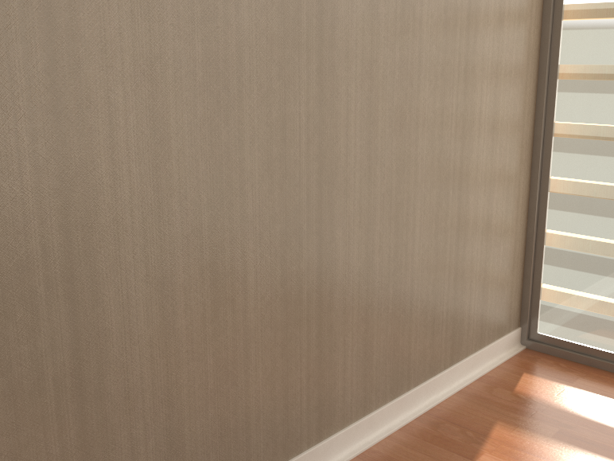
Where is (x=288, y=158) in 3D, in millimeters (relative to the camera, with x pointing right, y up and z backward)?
(-64, 252, -2466)

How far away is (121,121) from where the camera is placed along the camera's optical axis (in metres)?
1.97

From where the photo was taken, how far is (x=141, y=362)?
2146 millimetres

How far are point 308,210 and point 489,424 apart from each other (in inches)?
56.2

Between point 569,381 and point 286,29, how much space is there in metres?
2.42

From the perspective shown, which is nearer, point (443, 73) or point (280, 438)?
point (280, 438)

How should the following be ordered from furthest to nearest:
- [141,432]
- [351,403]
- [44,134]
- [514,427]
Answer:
[514,427], [351,403], [141,432], [44,134]

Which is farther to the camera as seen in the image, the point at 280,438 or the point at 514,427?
the point at 514,427

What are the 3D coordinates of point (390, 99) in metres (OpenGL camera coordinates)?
(0.34, 0.53, -2.84)

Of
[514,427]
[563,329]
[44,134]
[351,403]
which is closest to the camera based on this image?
[44,134]

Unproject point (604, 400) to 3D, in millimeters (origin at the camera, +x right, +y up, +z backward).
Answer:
(1473, -844, -3426)

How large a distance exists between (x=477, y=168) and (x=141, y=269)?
194 centimetres

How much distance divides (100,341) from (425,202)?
164 cm

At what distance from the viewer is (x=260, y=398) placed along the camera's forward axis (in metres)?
2.55

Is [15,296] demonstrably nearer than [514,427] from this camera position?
Yes

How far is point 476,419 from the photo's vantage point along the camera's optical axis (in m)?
3.26

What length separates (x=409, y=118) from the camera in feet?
9.69

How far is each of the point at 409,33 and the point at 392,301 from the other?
1.13 metres

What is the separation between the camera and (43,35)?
1777 mm

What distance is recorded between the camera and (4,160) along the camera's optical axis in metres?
1.75

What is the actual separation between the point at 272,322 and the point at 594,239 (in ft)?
6.77

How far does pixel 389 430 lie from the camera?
3.15 meters

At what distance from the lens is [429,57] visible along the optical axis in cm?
300
